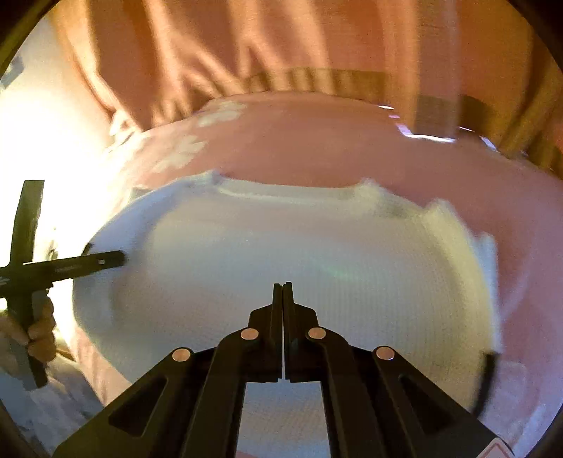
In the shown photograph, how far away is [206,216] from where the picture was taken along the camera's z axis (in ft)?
0.907

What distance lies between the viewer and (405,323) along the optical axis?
16.3cm

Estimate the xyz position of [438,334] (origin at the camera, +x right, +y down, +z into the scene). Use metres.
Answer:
(0.145, 0.088, 0.148)

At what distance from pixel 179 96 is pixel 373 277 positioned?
553mm

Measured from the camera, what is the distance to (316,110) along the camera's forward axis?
36.3cm

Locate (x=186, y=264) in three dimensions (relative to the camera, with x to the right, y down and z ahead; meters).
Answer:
(-0.114, 0.031, 0.243)

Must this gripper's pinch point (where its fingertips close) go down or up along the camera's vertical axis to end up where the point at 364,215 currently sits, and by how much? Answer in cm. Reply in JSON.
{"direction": "up", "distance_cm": 6.2}

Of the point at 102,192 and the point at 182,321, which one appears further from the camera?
the point at 102,192

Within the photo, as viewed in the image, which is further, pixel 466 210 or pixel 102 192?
pixel 102 192

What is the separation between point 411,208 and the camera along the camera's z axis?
0.707ft

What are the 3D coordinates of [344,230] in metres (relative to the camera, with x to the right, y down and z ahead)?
(0.066, -0.008, 0.225)

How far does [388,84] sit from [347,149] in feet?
0.578

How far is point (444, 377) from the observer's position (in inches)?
5.03

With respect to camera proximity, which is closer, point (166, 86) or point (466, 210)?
point (466, 210)

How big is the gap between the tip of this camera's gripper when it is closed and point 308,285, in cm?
7.8

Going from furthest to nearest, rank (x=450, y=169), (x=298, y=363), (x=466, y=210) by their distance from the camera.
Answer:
(x=450, y=169), (x=466, y=210), (x=298, y=363)

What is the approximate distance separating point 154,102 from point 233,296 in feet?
1.762

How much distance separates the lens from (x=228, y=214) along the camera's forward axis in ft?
0.892

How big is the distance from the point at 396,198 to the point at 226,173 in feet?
0.811

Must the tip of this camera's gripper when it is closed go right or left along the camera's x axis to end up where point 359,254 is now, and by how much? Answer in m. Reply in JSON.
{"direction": "right", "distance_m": 0.075}

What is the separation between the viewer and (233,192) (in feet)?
0.957

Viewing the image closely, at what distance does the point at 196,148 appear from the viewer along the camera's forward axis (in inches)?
15.56

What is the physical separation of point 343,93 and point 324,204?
0.900 feet

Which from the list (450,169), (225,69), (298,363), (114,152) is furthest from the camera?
(114,152)

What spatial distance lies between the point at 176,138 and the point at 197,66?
18.2cm

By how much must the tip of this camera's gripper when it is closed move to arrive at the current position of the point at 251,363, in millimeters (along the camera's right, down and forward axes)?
(-12, 8, -60)

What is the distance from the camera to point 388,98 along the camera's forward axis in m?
0.313
